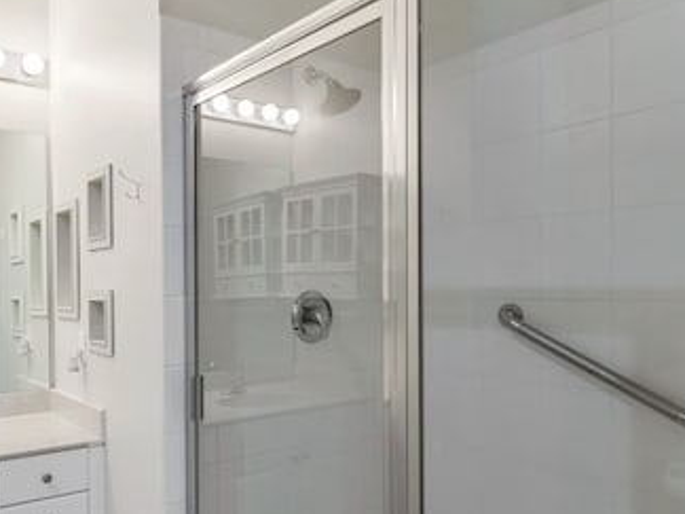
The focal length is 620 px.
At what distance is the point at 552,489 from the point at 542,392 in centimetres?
26

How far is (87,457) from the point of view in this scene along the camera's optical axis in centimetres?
189

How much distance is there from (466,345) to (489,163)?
49 centimetres

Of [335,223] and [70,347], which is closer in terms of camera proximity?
[335,223]

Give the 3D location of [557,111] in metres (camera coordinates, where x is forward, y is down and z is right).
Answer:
(1.78, -0.38, 0.54)

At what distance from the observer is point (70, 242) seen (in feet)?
7.29

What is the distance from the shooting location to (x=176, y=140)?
172 centimetres

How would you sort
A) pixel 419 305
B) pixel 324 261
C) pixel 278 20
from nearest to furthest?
pixel 419 305 < pixel 324 261 < pixel 278 20

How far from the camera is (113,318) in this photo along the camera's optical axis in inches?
74.6

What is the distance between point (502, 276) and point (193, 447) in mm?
994

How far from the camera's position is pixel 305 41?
1.51 m

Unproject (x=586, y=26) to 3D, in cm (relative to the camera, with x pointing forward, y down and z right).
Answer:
(178, -59, 61)

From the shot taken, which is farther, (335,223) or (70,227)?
(70,227)

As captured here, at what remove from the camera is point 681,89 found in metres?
1.59

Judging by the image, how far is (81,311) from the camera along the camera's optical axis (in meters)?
2.11

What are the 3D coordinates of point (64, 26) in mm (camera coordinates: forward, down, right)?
(2339, -911, -1100)

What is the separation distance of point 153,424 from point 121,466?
0.29 metres

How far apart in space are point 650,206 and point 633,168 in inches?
4.0

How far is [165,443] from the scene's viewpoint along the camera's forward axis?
5.42ft

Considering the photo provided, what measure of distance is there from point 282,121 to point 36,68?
4.59ft

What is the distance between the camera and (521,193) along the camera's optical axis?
1830 millimetres

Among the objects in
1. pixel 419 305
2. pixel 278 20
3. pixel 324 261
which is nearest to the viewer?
pixel 419 305
